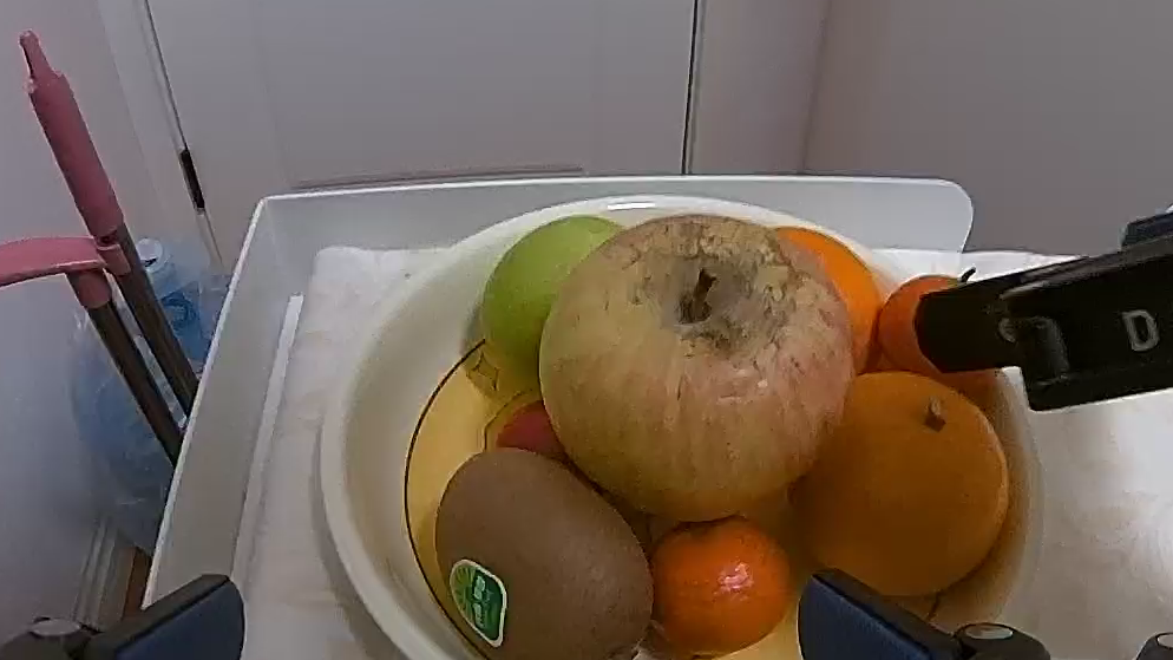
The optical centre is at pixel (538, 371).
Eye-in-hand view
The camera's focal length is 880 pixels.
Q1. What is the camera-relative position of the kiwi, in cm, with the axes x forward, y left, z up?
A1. (18.5, -0.6, -4.2)

